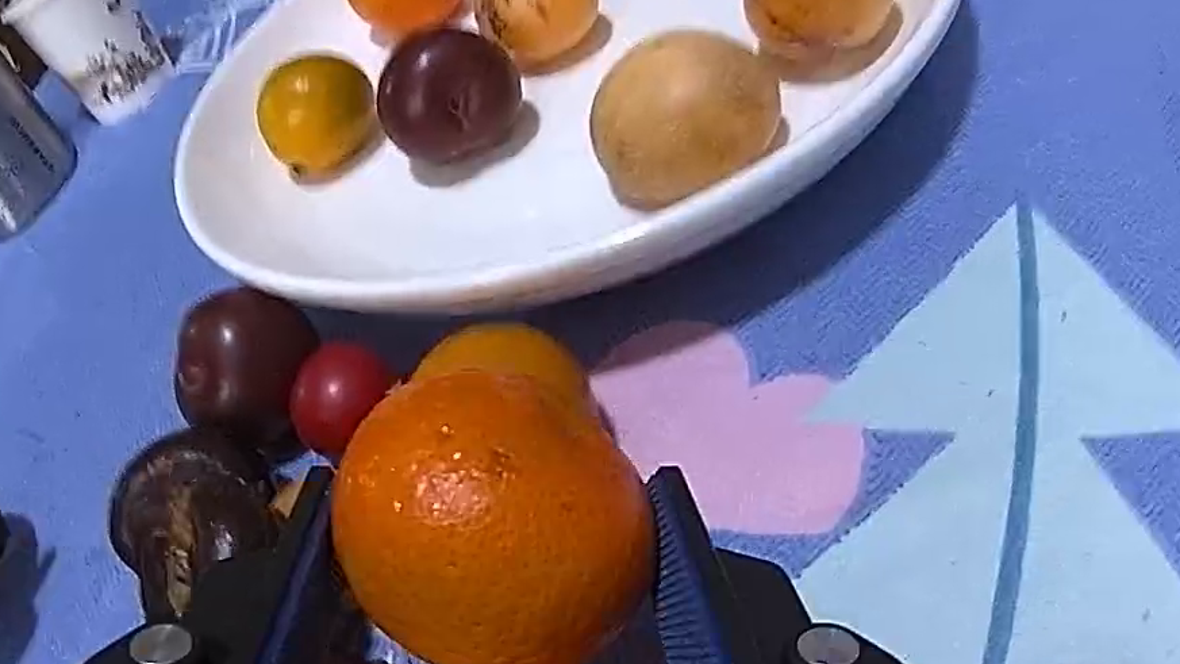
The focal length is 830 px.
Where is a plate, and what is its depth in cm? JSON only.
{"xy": [534, 226], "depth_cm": 21.0}
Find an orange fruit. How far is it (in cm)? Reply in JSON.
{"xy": [489, 518], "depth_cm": 9.9}
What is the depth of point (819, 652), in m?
0.075
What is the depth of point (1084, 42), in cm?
18.7
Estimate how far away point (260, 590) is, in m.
0.090
